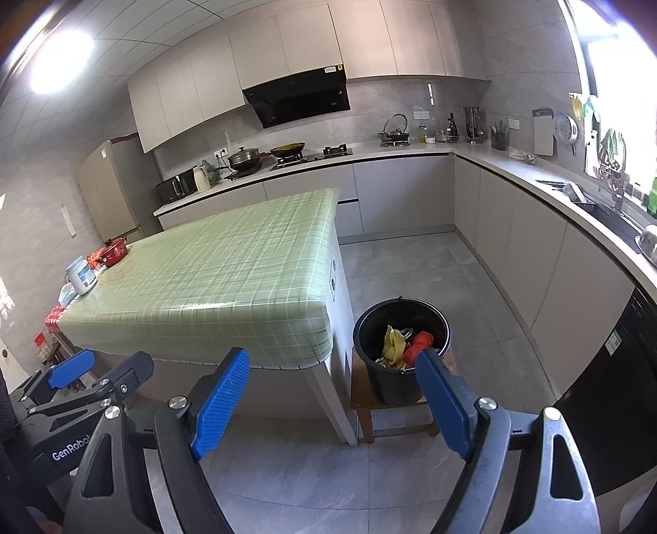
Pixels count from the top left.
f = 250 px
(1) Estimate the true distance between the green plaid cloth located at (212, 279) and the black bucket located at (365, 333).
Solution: 41.6 centimetres
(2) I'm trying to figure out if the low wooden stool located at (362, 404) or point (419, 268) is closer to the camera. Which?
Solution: the low wooden stool located at (362, 404)
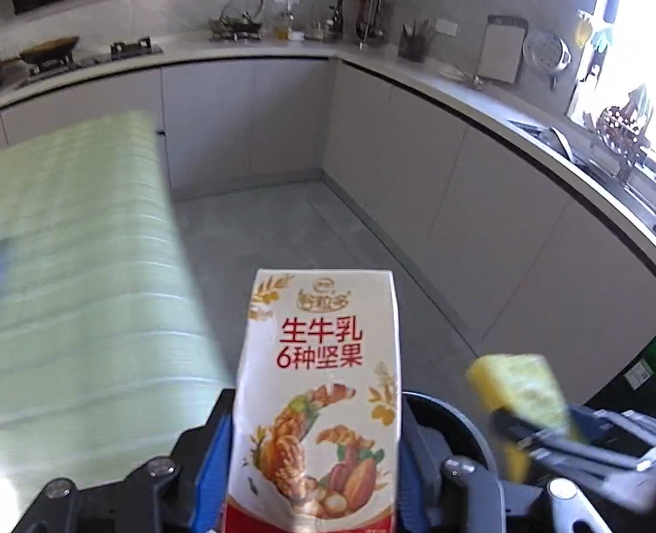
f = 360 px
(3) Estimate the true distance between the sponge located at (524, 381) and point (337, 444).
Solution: 16.7 centimetres
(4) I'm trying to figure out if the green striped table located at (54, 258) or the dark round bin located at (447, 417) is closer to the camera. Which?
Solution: the green striped table
